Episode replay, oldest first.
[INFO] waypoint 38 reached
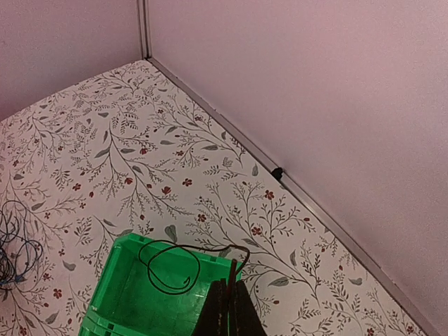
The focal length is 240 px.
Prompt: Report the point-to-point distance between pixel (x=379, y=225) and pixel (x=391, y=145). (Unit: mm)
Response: 142 millimeters.

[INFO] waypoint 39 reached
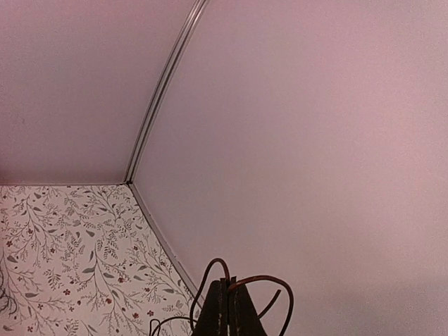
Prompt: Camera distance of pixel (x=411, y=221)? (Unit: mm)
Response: 299 millimeters.

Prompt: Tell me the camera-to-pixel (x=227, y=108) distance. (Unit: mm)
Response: 583 millimeters.

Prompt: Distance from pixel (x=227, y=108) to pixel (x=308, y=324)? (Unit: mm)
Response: 534 millimeters.

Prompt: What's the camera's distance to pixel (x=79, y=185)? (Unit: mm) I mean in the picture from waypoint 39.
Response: 802 millimeters.

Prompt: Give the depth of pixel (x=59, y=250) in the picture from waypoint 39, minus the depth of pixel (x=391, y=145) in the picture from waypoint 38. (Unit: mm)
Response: 246 millimeters.

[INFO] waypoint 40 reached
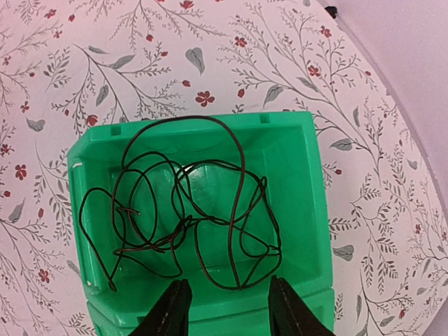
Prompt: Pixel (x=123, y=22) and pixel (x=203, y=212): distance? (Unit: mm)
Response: 220 millimeters.

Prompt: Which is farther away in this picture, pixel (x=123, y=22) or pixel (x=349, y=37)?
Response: Pixel (x=349, y=37).

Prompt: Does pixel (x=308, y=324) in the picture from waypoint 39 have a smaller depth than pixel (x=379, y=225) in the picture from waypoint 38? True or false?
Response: False.

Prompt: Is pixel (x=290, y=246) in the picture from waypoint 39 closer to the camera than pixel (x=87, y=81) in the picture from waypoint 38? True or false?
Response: True.

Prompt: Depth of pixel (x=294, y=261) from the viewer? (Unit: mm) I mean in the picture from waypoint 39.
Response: 446 millimeters.

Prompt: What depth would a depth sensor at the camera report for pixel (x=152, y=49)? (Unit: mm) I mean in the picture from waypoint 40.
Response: 218 millimeters.

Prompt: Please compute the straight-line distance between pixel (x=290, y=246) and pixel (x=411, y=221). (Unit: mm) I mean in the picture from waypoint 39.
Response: 241 millimeters.

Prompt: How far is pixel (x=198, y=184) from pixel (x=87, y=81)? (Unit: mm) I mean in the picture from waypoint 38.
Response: 508 millimeters.

